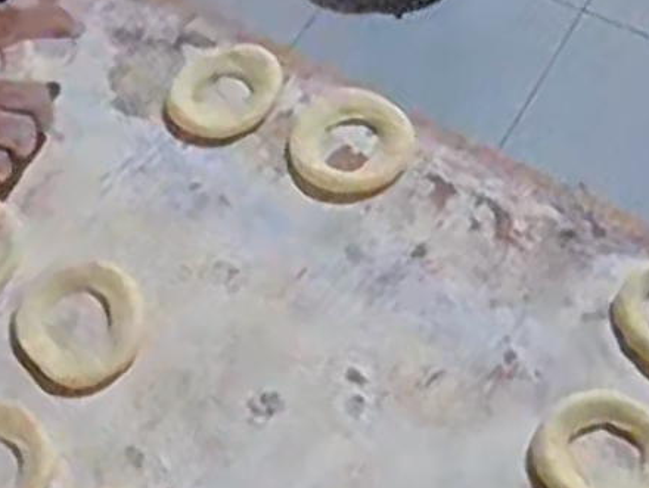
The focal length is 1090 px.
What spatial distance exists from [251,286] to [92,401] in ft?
0.320

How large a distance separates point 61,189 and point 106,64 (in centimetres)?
9.5

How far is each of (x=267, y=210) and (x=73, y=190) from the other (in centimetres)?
10.9

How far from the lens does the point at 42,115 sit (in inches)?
23.36

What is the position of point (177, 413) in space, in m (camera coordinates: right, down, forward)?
(-0.072, 0.083, 0.541)

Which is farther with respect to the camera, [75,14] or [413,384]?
[75,14]

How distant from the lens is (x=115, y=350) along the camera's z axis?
21.91 inches

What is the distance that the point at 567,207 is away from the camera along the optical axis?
57.8 centimetres

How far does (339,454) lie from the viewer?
527 millimetres

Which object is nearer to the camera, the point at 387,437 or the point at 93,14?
the point at 387,437

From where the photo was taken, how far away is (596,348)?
1.775 ft

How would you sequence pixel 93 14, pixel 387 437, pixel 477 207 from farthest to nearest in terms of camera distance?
pixel 93 14, pixel 477 207, pixel 387 437

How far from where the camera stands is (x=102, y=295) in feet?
1.872

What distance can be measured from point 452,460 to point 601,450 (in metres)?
0.070

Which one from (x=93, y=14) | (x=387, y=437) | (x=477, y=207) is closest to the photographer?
(x=387, y=437)

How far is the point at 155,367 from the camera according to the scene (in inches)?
21.72

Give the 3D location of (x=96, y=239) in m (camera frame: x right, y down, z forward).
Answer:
(-0.122, -0.003, 0.585)

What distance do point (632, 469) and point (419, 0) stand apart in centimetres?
142.6

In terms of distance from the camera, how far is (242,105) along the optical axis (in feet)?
2.070

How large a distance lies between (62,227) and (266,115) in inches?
5.13

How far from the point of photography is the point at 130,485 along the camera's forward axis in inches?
20.61

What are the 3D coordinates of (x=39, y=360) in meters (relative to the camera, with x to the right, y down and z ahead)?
(-0.144, 0.059, 0.557)

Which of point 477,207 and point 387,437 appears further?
point 477,207
